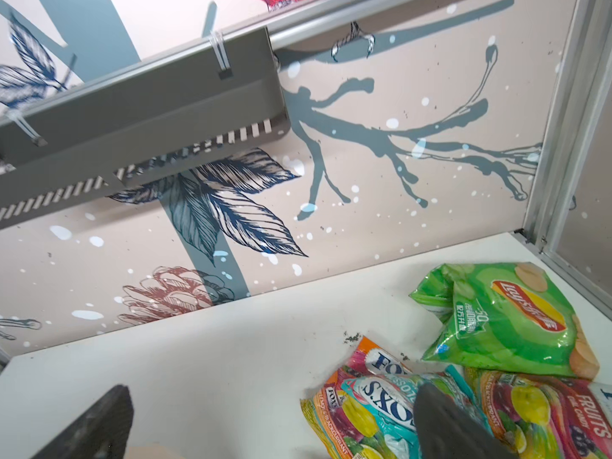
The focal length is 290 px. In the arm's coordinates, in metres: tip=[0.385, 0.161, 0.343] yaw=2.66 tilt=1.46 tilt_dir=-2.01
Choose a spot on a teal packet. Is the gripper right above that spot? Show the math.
Teal packet: at (383, 398)
Spot straight below the gripper: below the picture
Gap right in the picture ≈ 0.052 m
Gap up in the picture ≈ 0.113 m
Picture right, in the arm's axes = (cos(yaw), sin(yaw)) = (cos(2.66), sin(2.66)) = (-0.886, 0.463)
Picture up, in the arm's axes = (-sin(yaw), cos(yaw)) = (-0.463, -0.886)
Move = gap right * picture right + gap up * picture up = 0.052 * (-0.886, 0.463) + 0.113 * (-0.463, -0.886) = (-0.098, -0.076) m
Target = tip + move = (0.385, 0.161) + (-0.098, -0.076) = (0.287, 0.085) m
Distance to move = sqrt((-0.098)^2 + (-0.076)^2) = 0.124 m
Lined up (within 0.02 m)? 0.124 >= 0.02, so no
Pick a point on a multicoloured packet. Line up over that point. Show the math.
Multicoloured packet: at (339, 429)
Spot straight below the gripper: below the picture
Gap right in the picture ≈ -0.006 m
Gap up in the picture ≈ 0.114 m
Picture right, in the arm's axes = (cos(yaw), sin(yaw)) = (cos(2.66), sin(2.66)) = (-0.886, 0.463)
Picture up, in the arm's axes = (-sin(yaw), cos(yaw)) = (-0.463, -0.886)
Move = gap right * picture right + gap up * picture up = -0.006 * (-0.886, 0.463) + 0.114 * (-0.463, -0.886) = (-0.047, -0.104) m
Target = tip + move = (0.385, 0.161) + (-0.047, -0.104) = (0.338, 0.057) m
Distance to move = sqrt((-0.047)^2 + (-0.104)^2) = 0.114 m
Already lined up (within 0.02 m)? 0.114 >= 0.02, so no
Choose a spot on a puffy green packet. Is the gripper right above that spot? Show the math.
Puffy green packet: at (502, 324)
Spot straight below the gripper: below the picture
Gap right in the picture ≈ 0.204 m
Gap up in the picture ≈ 0.169 m
Picture right, in the arm's axes = (cos(yaw), sin(yaw)) = (cos(2.66), sin(2.66)) = (-0.886, 0.463)
Picture up, in the arm's axes = (-sin(yaw), cos(yaw)) = (-0.463, -0.886)
Move = gap right * picture right + gap up * picture up = 0.204 * (-0.886, 0.463) + 0.169 * (-0.463, -0.886) = (-0.259, -0.055) m
Target = tip + move = (0.385, 0.161) + (-0.259, -0.055) = (0.126, 0.106) m
Distance to move = sqrt((-0.259)^2 + (-0.055)^2) = 0.265 m
Lined up (within 0.02 m)? 0.265 >= 0.02, so no
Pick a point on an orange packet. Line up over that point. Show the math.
Orange packet: at (573, 424)
Spot straight below the gripper: below the picture
Gap right in the picture ≈ 0.215 m
Gap up in the picture ≈ 0.079 m
Picture right, in the arm's axes = (cos(yaw), sin(yaw)) = (cos(2.66), sin(2.66)) = (-0.886, 0.463)
Picture up, in the arm's axes = (-sin(yaw), cos(yaw)) = (-0.463, -0.886)
Move = gap right * picture right + gap up * picture up = 0.215 * (-0.886, 0.463) + 0.079 * (-0.463, -0.886) = (-0.227, 0.030) m
Target = tip + move = (0.385, 0.161) + (-0.227, 0.030) = (0.158, 0.191) m
Distance to move = sqrt((-0.227)^2 + 0.030^2) = 0.229 m
Already lined up (within 0.02 m)? 0.229 >= 0.02, so no
